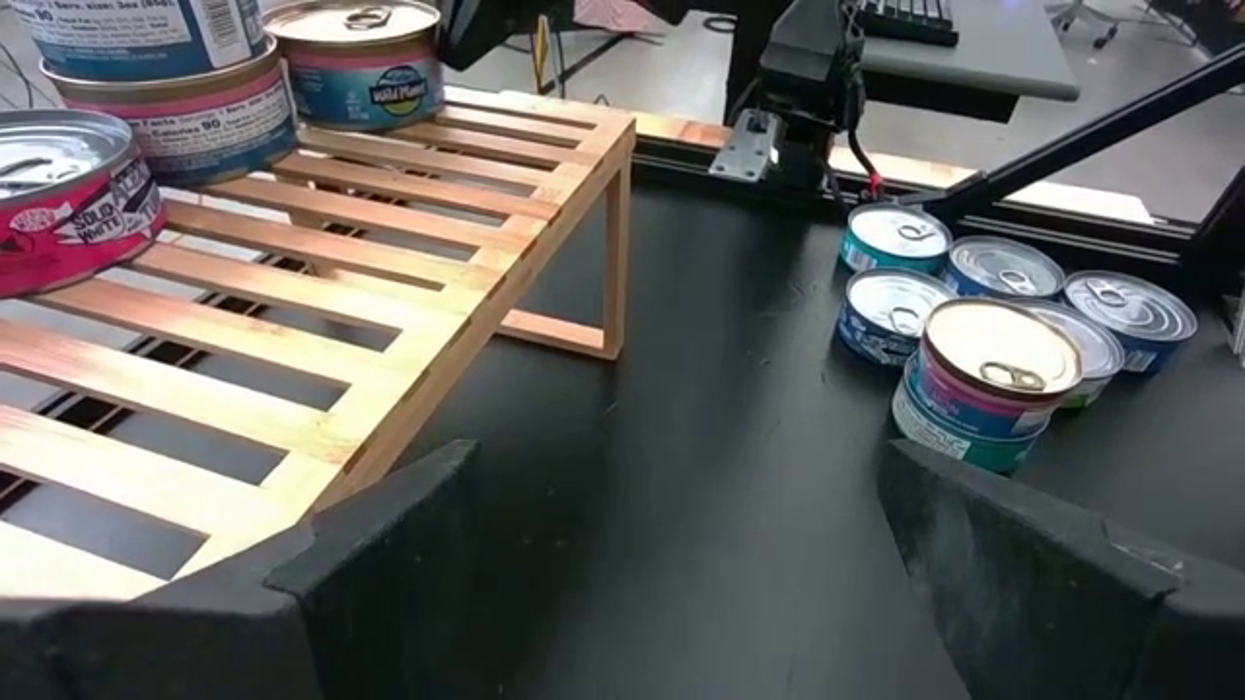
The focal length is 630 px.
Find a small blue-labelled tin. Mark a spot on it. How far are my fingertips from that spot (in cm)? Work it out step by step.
Where the fingertips would meet: at (686, 466), depth ~ 11.0 cm
Small blue-labelled tin: at (897, 236), depth ~ 53.2 cm
Ahead = object depth - fingertip depth = 53.2 - 11.0 = 42.2 cm
Right of the fingertips ~ 21.8 cm
Down from the fingertips ~ -12.1 cm
Straight-line distance = sqrt(ahead**2 + right**2 + down**2) = sqrt(42.2**2 + 21.8**2 + (-12.1)**2) = 49.0 cm
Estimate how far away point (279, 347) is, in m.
0.193
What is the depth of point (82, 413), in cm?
37.8
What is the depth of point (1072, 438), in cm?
40.8
